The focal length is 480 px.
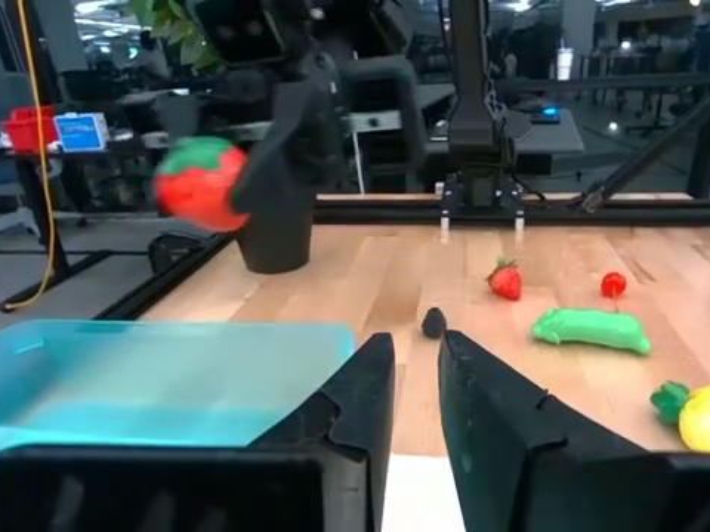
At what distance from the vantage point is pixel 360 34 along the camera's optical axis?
0.36m

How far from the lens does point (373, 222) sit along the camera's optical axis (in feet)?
2.51

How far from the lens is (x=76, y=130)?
2124 mm

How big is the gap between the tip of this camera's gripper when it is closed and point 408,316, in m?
0.37

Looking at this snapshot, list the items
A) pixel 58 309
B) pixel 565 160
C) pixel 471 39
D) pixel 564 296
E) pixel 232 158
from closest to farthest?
pixel 232 158
pixel 564 296
pixel 471 39
pixel 565 160
pixel 58 309

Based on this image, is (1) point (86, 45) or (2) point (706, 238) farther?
(1) point (86, 45)

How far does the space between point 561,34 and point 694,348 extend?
383.6 cm

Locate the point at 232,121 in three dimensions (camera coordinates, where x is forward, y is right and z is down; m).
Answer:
(0.284, -0.071, -0.084)

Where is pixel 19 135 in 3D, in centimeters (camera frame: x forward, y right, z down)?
(226.0, -154.5, -60.4)

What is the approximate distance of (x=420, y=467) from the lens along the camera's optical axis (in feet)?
0.95

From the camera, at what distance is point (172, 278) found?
1.903ft

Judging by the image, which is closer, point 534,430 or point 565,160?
point 534,430

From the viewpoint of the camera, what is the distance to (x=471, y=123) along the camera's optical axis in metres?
0.63

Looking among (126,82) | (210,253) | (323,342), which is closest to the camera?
(323,342)

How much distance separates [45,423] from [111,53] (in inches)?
164.52

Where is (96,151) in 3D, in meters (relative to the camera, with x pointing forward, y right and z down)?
(2.142, -1.132, -0.503)

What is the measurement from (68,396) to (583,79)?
4074 millimetres

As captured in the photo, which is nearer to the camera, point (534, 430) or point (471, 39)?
point (534, 430)

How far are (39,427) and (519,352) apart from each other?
1.239 feet

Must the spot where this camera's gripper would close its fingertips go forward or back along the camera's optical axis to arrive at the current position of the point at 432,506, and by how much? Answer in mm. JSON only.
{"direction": "forward", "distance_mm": 156}

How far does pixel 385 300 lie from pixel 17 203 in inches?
178.29

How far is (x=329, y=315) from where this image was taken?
49.5 centimetres

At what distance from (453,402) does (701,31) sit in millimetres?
4337

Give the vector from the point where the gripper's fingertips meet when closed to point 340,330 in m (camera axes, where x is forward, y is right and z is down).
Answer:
(0.212, -0.024, 0.023)

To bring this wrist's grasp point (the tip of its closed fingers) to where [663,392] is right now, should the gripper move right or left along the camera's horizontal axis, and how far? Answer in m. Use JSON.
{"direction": "right", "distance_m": 0.195}

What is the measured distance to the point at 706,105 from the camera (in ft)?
1.99

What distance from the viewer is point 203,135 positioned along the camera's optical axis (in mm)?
272
